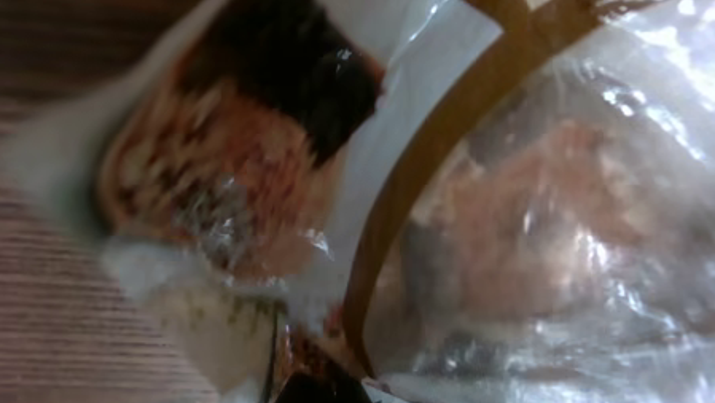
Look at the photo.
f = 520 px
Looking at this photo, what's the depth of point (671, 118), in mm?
87 millimetres
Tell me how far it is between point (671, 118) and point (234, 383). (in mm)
94 millimetres
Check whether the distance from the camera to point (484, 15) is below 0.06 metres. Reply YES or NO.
NO
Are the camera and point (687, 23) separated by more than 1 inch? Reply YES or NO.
YES
